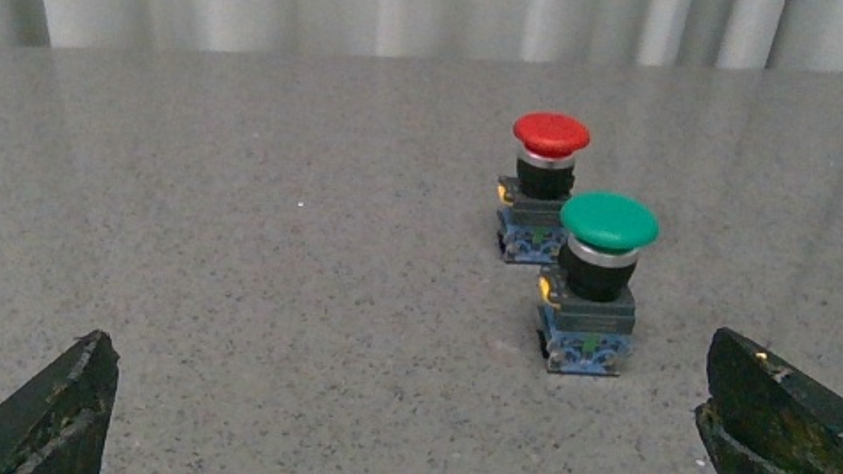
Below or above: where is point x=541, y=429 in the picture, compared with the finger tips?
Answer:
In the picture, point x=541, y=429 is below the finger tips.
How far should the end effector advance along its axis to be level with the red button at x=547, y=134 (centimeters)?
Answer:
The axial distance from the jaws to the red button at x=547, y=134 is 24.2cm.
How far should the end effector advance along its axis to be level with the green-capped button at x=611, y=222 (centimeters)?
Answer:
The axial distance from the jaws to the green-capped button at x=611, y=222 is 15.0cm.
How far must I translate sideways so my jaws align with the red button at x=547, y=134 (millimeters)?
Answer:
To line the gripper up with the red button at x=547, y=134, it needs to move 96mm to the right.
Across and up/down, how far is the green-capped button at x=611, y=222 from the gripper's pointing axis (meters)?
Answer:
To center the green-capped button at x=611, y=222 on the tool axis, the gripper moves 0.096m to the right and 0.075m down.
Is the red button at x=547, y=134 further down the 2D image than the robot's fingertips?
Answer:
No.
